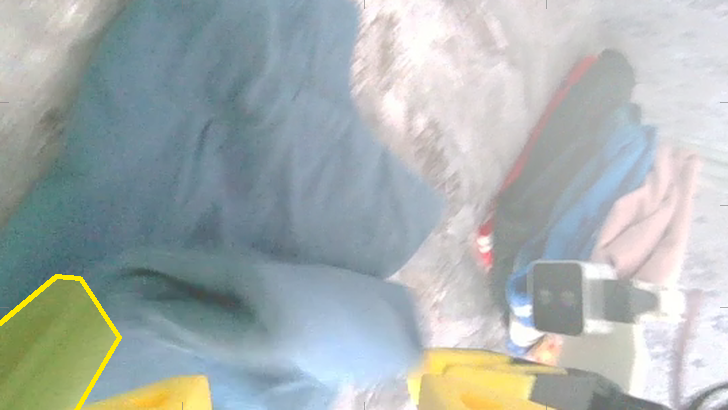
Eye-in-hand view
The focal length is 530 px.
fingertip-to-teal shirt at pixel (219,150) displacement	4 cm to the left, 0 cm up, 12 cm forward
